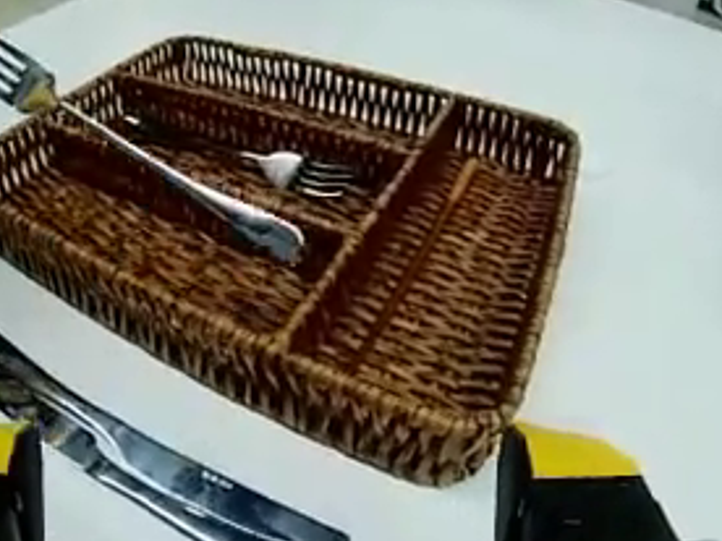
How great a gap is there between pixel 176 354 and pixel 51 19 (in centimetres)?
61.4

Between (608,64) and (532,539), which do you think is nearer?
(532,539)

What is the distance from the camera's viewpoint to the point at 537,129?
365 mm

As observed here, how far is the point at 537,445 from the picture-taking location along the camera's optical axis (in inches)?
4.06

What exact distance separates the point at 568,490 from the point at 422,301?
215mm

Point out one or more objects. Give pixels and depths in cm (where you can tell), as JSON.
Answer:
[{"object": "fork", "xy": [168, 173]}, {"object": "wicker tray", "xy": [443, 440], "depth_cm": 20.5}]

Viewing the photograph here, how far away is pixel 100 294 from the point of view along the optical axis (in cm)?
25.8

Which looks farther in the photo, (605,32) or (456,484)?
(605,32)

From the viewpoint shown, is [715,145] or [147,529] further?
[715,145]

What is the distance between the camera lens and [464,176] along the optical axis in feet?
1.241

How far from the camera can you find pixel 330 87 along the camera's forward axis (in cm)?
41.2

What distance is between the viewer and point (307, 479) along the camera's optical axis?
0.753ft

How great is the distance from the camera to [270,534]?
209mm

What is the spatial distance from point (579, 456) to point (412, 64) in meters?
0.497

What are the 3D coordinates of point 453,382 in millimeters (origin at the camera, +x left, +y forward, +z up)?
(-46, 265, -55)

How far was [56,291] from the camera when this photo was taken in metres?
0.282

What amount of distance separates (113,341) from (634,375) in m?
0.281

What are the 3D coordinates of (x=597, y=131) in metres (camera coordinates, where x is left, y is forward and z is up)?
(-0.220, 0.463, 0.117)
